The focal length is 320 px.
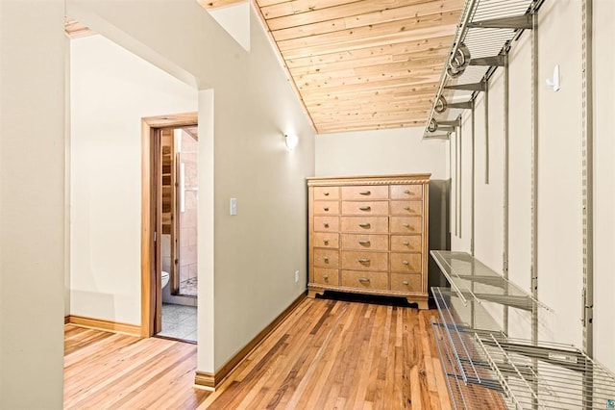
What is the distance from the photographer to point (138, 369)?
229 cm

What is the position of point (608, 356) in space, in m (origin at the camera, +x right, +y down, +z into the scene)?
(0.88, 0.44, 0.92)

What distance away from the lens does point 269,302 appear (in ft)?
9.68

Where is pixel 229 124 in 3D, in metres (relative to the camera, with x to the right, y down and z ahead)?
(-0.55, -0.56, 2.21)

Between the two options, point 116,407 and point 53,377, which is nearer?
point 53,377

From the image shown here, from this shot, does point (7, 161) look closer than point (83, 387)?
Yes

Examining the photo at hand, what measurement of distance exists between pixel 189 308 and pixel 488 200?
3312mm

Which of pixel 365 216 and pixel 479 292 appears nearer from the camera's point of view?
pixel 479 292

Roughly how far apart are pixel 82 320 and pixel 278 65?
10.1 feet

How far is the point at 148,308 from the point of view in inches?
111

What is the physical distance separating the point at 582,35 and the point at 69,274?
400 cm

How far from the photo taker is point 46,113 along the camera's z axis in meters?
1.12

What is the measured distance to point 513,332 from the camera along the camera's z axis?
5.32ft

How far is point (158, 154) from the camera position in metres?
2.88

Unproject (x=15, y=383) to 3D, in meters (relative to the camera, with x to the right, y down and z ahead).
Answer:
(-0.96, 0.59, 1.04)

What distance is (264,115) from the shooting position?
280cm

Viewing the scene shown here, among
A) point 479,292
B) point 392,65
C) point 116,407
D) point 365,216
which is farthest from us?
point 365,216

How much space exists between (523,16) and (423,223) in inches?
93.8

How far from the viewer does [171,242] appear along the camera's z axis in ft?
12.9

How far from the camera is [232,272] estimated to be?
7.49 feet

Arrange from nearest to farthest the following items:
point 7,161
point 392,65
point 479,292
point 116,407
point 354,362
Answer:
point 7,161, point 479,292, point 116,407, point 354,362, point 392,65

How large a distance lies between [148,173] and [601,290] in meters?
3.01

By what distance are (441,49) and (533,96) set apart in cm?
166
